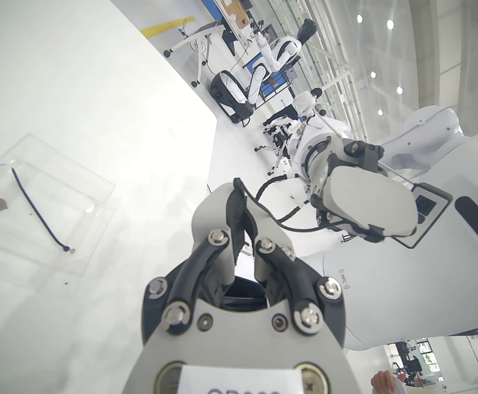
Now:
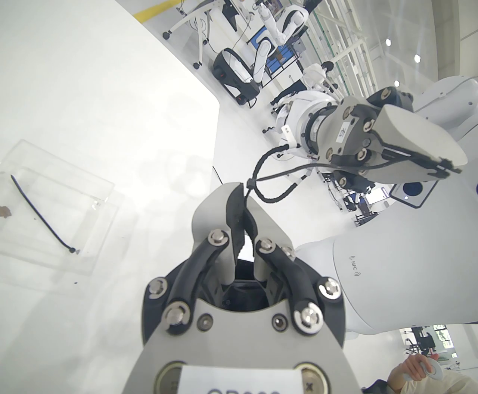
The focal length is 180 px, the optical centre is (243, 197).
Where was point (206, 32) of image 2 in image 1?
[205, 54]
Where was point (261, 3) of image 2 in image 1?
[258, 32]
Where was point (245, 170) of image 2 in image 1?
hidden
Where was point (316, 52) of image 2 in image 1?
[306, 80]
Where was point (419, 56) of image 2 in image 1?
[401, 88]
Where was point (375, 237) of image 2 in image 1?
[363, 251]
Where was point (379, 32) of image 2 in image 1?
[365, 65]
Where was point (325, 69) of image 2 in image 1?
[314, 97]
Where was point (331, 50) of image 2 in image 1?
[320, 79]
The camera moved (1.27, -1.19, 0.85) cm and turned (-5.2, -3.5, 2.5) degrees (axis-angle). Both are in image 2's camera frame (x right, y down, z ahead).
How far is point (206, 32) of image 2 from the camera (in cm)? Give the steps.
Same point in image 1: (205, 54)
Lens distortion: too large to triangulate
Depth by eye: about 251.9 cm
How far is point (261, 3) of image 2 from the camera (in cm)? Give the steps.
Same point in image 1: (258, 32)
Lens distortion: too large to triangulate
Depth by eye: about 174.6 cm
